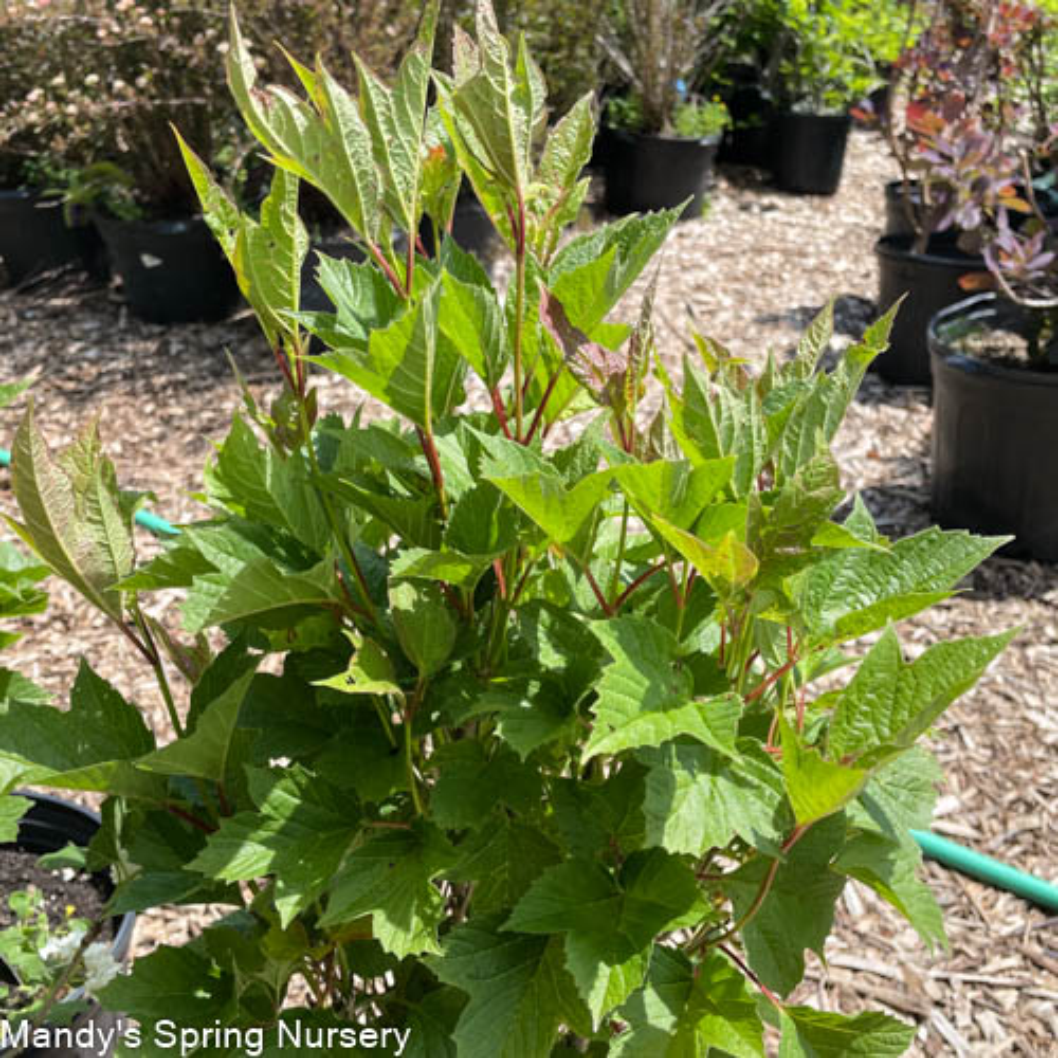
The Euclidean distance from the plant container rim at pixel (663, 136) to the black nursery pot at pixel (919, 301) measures 111 cm.
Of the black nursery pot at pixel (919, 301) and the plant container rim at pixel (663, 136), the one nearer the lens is the black nursery pot.
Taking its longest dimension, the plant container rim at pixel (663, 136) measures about 25 cm.
